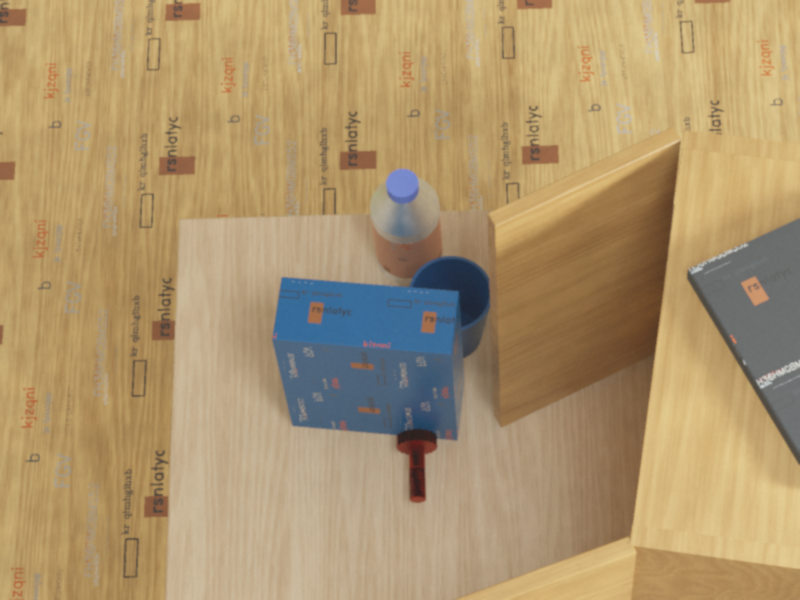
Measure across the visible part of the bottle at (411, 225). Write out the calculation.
True size ≈ 6.3 cm
Opposite edges: (373, 230), (440, 222)
Size in the image = √((440 - 373)² + (230 - 222)²) = 67 px
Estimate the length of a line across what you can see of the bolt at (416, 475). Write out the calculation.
True size ≈ 6.9 cm
Opposite edges: (416, 429), (416, 502)
Size in the image = 502 - 429 = 73 px
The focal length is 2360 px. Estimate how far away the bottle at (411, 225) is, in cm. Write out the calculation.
Depth = focal length × true size / size in the image = 2360 × 6.3 / 67 = 221.9 cm
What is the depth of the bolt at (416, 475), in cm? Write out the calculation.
Depth = focal length × true size / size in the image = 2360 × 6.9 / 73 = 223.1 cm
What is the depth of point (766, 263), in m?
1.83
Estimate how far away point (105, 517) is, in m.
2.99
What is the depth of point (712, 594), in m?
1.82
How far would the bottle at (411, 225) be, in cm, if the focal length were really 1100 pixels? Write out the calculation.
Depth = focal length × true size / size in the image = 1100 × 6.3 / 67 = 103.4 cm
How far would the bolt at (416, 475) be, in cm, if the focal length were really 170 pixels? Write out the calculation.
Depth = focal length × true size / size in the image = 170 × 6.9 / 73 = 16.1 cm
